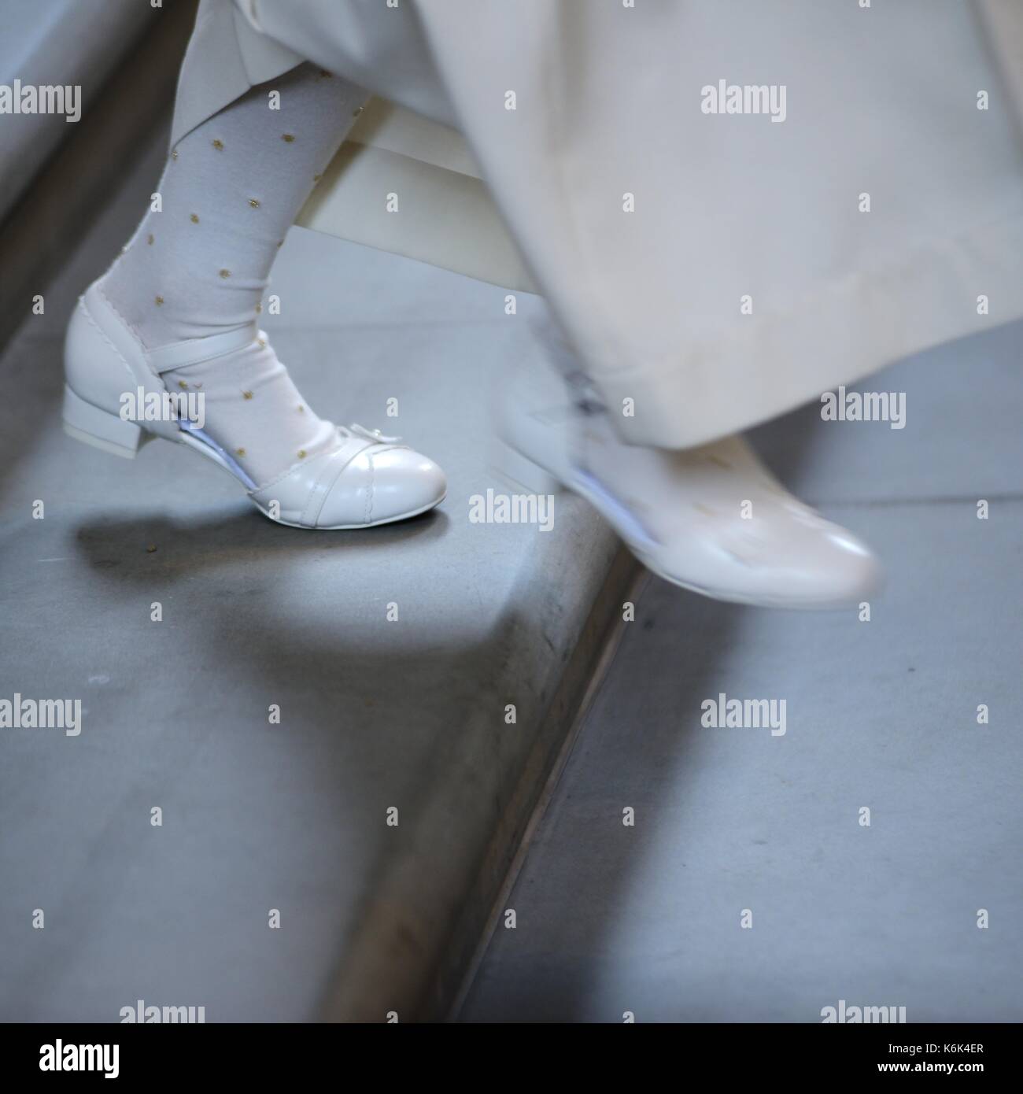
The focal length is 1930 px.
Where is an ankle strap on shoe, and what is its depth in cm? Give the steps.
Pixel: (201, 348)
Edges: (149, 364), (258, 331)
Apparent span = sqrt((258 - 149)^2 + (364 - 331)^2) = 114 px
Physical span ≈ 6.6 cm
Distance from the camera = focal length * physical span / apparent span = 1930 * 6.6 / 114 = 111.7 cm
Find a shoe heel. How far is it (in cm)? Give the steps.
Pixel: (101, 428)
Edges: (64, 408), (140, 448)
Apparent span = sqrt((140 - 64)^2 + (448 - 408)^2) = 86 px
Physical span ≈ 5.2 cm
Distance from the camera = focal length * physical span / apparent span = 1930 * 5.2 / 86 = 116.7 cm
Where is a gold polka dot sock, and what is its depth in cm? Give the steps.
Pixel: (237, 258)
Edges: (216, 442), (256, 87)
Apparent span = sqrt((256 - 216)^2 + (442 - 87)^2) = 357 px
Physical span ≈ 19.6 cm
Distance from the camera = focal length * physical span / apparent span = 1930 * 19.6 / 357 = 106.0 cm
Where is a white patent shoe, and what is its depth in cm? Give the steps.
Pixel: (297, 490)
Edges: (67, 356), (425, 510)
Apparent span = sqrt((425 - 67)^2 + (510 - 356)^2) = 390 px
Physical span ≈ 22.9 cm
Distance from the camera = focal length * physical span / apparent span = 1930 * 22.9 / 390 = 113.3 cm
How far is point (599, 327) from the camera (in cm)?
85.8
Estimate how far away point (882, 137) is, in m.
0.877
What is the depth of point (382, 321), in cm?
149.5
